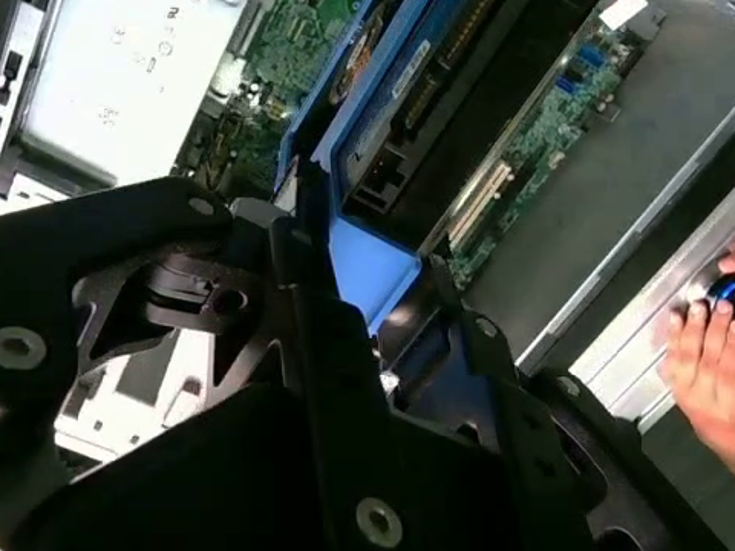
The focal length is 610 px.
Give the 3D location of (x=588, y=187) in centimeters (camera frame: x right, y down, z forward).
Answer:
(14.9, -6.0, 42.1)

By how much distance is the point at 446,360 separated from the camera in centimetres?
12.1

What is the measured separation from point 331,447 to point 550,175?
443 millimetres

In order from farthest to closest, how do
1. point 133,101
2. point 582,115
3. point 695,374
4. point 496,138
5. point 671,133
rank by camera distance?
point 695,374, point 582,115, point 671,133, point 133,101, point 496,138

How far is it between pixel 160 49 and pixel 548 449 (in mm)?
265

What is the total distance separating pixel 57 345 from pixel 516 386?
7.2 cm

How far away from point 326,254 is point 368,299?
3.4 cm

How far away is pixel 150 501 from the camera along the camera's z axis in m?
0.062

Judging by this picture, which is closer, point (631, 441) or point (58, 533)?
point (58, 533)

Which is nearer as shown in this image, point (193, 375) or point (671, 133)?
point (671, 133)

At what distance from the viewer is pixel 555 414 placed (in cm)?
11.8

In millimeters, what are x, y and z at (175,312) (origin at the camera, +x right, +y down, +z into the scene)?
(-33, 7, 103)

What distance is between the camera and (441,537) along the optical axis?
7.3cm

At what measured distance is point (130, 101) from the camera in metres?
0.293

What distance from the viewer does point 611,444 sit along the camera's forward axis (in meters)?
0.111

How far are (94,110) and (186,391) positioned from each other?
333mm

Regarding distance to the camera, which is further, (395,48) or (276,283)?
(395,48)

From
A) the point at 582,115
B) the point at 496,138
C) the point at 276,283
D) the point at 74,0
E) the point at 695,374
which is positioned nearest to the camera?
the point at 276,283

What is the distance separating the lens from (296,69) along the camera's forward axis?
0.425 meters

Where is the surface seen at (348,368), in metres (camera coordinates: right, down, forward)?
(-0.003, 0.013, 0.085)

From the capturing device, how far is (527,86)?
13.1 centimetres

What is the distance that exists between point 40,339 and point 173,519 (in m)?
0.026

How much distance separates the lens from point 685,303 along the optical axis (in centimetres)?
56.1
